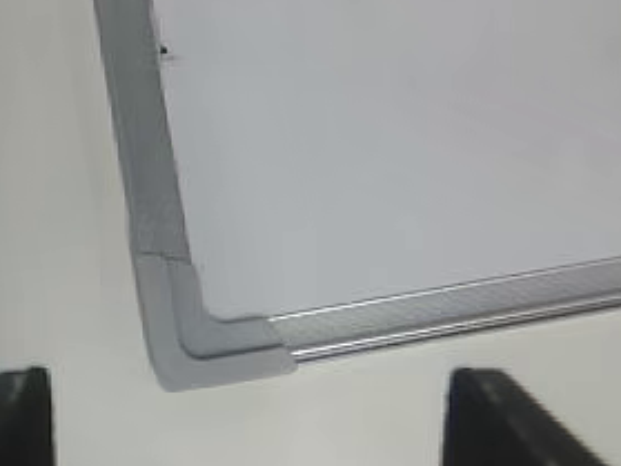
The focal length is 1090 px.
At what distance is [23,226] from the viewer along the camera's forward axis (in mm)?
382

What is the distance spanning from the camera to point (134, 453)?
0.385 metres

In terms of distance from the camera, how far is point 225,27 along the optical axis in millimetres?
390

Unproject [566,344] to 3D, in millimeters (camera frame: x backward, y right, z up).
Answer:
(-412, 92, -40)

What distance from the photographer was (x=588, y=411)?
0.412 metres

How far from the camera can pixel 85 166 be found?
386mm

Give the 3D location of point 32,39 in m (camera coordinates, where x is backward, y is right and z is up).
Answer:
(-0.385, -0.100, 0.070)

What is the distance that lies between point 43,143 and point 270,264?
0.302 feet

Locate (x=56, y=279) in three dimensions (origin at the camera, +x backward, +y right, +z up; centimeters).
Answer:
(-38.3, -9.0, -1.7)

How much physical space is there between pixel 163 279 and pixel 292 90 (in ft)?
0.270

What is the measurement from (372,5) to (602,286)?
0.426 ft

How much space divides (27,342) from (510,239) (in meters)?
0.176

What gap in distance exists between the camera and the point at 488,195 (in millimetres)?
402

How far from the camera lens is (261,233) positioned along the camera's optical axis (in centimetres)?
38.9

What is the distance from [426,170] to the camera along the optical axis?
15.71 inches

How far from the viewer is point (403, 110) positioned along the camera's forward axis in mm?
399

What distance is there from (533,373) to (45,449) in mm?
314

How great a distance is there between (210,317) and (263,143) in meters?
0.064
